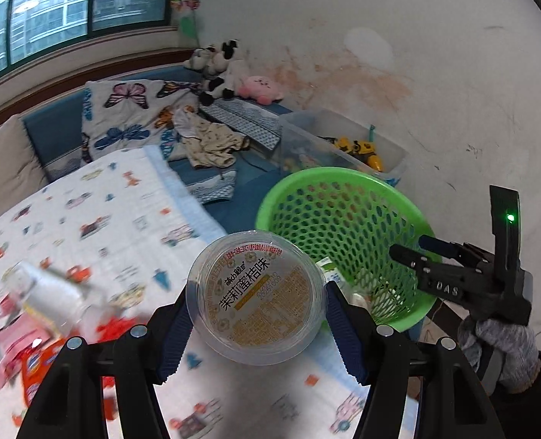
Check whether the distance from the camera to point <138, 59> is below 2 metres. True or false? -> true
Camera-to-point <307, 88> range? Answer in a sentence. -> Measured from the camera, point <307, 88> is 0.945 metres away.
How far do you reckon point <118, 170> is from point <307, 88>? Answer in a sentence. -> The distance separating point <118, 170> and point <307, 88> is roughly 0.889 metres.
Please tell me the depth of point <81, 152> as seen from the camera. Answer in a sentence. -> The distance between the lens and point <81, 152> is 0.781 metres.
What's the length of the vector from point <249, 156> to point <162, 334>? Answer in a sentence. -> The Euclidean distance from point <249, 156> to point <162, 334> measures 0.996 metres.
